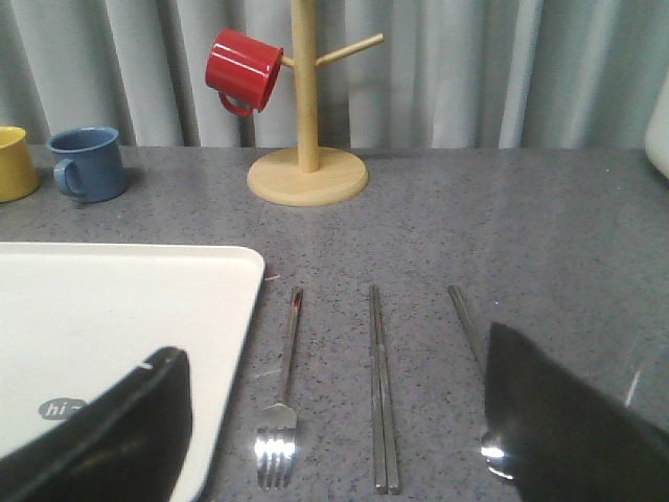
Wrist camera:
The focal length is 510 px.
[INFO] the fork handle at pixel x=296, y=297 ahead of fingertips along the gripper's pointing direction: 29.9 cm
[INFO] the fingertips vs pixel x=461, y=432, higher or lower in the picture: higher
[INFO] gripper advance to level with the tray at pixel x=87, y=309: 28.4 cm
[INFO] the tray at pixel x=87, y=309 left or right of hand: left
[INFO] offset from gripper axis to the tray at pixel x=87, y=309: 20.8 cm left; 13.5 cm down
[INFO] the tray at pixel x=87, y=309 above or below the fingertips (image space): above
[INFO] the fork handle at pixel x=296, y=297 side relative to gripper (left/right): left
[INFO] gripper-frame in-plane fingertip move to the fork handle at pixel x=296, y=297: 3.5 cm left; 13.2 cm down
